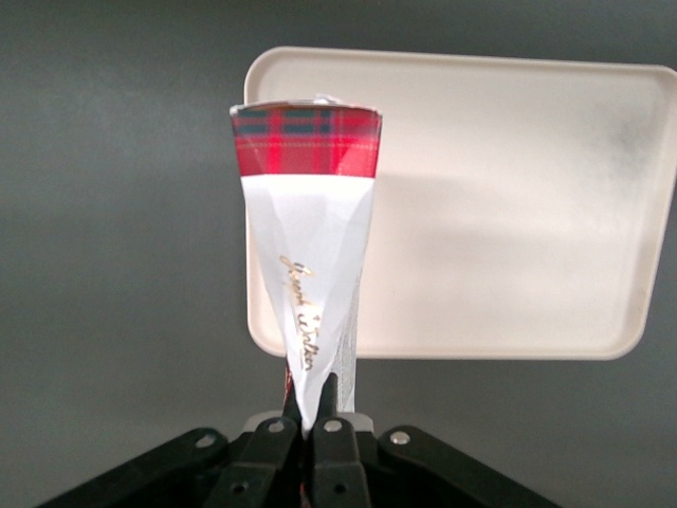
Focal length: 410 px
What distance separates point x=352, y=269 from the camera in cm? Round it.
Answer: ~13 centimetres.
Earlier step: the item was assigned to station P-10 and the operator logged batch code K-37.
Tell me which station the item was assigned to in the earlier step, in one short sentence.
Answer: The item was assigned to station P-10.
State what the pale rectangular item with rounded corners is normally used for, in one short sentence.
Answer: It is normally used for holding or carrying things.
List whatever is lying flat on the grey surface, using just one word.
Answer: Tray
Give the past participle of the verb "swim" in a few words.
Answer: It is "swum".
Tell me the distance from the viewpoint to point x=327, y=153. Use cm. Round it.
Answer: ~13 centimetres.
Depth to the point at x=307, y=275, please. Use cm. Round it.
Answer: ~13 centimetres.
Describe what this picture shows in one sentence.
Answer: A black gripper holds a white package with a red plaid band and gold lettering, with a cream tray on a dark grey surface behind it.
